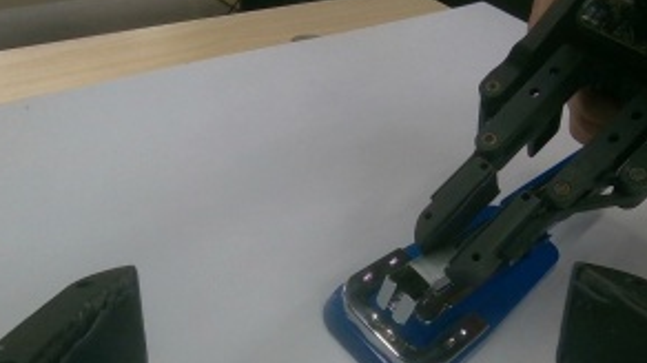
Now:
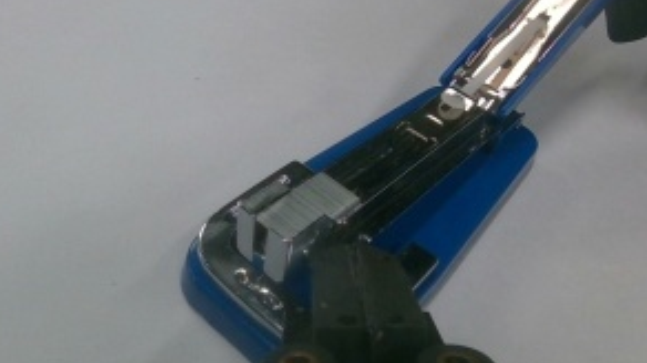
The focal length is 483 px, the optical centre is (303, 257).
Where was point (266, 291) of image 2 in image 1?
[389, 330]
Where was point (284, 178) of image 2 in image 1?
[394, 259]
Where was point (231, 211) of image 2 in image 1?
[361, 276]
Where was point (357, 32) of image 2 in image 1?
[431, 148]
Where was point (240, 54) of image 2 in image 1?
[347, 156]
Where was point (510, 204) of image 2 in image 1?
[536, 295]
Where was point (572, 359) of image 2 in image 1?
out of view
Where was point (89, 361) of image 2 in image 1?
[269, 356]
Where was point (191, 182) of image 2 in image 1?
[324, 250]
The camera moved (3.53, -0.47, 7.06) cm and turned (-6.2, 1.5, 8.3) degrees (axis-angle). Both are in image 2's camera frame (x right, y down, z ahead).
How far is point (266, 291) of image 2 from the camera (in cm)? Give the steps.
Same point in image 1: (389, 330)
Lens distortion: small
Without the rotation = (389, 330) rotated by (6.2, -1.5, -8.3) degrees = (381, 265)
Shift in x = 381 − 266 = 115 px
Pixels from centre = 381 − 303 = 78 px
Depth = (focal length × move right − pixels from centre × move ahead) ÷ shift = (483 × 3.53 − 78 × 7.06) ÷ 115 = (1704.99 − 550.68) ÷ 115 = 1154.31 ÷ 115 = 10.0 cm
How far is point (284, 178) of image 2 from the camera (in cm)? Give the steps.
Same point in image 1: (394, 259)
Lens distortion: small
Without the rotation = (394, 259) rotated by (6.2, -1.5, -8.3) degrees = (377, 195)
Shift in x = 377 − 284 = 93 px
Pixels from centre = 377 − 303 = 74 px
Depth = (focal length × move right − pixels from centre × move ahead) ÷ shift = (483 × 3.53 − 74 × 7.06) ÷ 93 = (1704.99 − 522.44) ÷ 93 = 1182.55 ÷ 93 = 12.7 cm
